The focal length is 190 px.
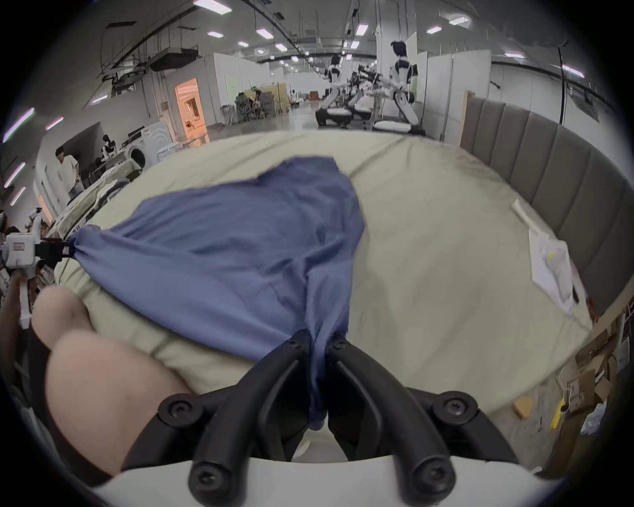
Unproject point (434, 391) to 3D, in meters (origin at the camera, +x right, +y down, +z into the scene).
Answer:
(0.108, 0.128, 0.120)

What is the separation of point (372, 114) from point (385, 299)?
5.289 meters

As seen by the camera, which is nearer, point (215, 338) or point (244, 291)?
point (215, 338)

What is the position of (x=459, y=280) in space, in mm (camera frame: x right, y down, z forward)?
(190, 36, 204)

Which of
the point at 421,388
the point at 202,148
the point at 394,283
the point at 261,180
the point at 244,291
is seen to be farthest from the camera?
the point at 202,148

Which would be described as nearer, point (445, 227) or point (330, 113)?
point (445, 227)

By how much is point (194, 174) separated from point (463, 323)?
30.46 inches

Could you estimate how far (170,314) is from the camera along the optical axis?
156 millimetres

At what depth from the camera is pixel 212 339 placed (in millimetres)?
145

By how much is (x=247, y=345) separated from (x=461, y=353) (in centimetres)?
21.4

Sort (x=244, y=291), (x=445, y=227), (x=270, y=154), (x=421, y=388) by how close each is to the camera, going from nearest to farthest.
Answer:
1. (x=421, y=388)
2. (x=244, y=291)
3. (x=445, y=227)
4. (x=270, y=154)

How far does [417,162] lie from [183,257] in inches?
25.68

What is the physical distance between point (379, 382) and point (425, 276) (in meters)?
0.188

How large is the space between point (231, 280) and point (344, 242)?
0.144m

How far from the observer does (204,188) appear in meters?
0.400

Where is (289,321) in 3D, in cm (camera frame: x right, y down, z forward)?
(-2.4, 5.9, 15.6)

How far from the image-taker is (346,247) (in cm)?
23.5

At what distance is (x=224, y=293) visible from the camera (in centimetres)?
18.0

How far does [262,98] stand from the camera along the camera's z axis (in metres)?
4.893

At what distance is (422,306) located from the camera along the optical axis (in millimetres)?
186

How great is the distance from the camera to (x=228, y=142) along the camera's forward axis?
83.5cm

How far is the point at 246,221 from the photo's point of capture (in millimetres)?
269

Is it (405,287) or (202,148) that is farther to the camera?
(202,148)
